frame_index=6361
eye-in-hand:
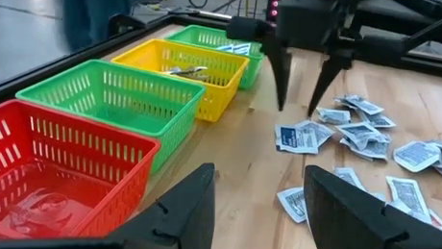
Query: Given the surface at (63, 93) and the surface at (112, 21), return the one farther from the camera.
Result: the surface at (112, 21)
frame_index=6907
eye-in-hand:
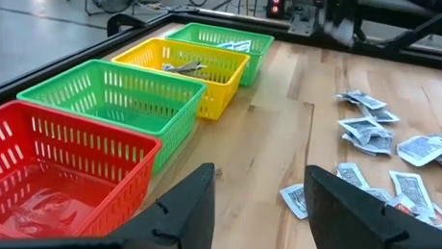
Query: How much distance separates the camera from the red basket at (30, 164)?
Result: about 30.2 cm
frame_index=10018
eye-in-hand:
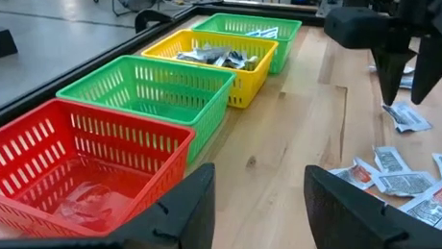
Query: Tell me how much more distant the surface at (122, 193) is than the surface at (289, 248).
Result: about 5.0 cm
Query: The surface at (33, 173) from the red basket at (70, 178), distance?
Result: about 3.1 cm
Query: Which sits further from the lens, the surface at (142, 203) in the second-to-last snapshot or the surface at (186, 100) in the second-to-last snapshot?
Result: the surface at (186, 100) in the second-to-last snapshot
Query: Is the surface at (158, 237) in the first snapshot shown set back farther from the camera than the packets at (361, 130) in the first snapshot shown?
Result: no
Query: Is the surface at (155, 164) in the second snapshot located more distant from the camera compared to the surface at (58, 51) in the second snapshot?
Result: no
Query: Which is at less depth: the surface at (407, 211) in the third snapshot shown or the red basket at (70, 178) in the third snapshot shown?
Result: the surface at (407, 211) in the third snapshot shown
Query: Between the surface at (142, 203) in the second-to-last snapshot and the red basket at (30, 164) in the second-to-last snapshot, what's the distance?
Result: about 12.1 cm
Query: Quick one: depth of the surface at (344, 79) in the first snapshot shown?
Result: about 57.6 cm
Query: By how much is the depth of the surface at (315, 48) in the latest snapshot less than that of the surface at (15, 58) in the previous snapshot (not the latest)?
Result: 204.5 cm
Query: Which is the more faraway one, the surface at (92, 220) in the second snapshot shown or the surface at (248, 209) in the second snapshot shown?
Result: the surface at (248, 209) in the second snapshot shown
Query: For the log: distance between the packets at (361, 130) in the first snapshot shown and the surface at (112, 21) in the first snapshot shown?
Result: about 53.5 cm
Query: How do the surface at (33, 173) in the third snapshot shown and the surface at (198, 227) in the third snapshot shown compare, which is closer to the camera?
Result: the surface at (198, 227) in the third snapshot shown
